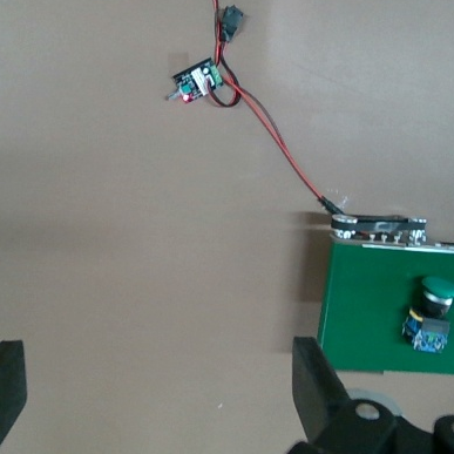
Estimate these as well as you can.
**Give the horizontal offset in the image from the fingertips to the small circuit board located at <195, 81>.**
Estimate: 1.5 cm right.

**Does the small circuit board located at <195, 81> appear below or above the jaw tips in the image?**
The small circuit board located at <195, 81> appears above the jaw tips in the image.

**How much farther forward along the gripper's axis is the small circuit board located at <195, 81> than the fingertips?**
Estimated 36.7 cm.

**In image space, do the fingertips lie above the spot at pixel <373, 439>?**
Yes.

